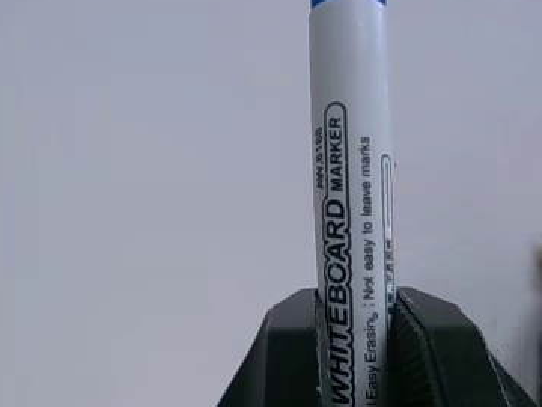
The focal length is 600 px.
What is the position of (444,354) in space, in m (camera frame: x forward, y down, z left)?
(0.069, 0.018, -0.021)

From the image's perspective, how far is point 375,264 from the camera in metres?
0.088

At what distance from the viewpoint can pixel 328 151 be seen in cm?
9.1

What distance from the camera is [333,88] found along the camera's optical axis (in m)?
0.091

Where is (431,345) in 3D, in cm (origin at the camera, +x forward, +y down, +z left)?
(7.1, 1.8, -2.0)

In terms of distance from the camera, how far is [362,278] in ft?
0.286

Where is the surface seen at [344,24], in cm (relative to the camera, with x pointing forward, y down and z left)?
(9.2, -2.7, -1.1)

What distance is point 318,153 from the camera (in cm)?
9.3

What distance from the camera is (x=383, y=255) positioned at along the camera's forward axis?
0.290ft

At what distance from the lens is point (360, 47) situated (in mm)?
91

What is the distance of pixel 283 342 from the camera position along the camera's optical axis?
7.3cm

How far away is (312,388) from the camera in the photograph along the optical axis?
6.5 cm
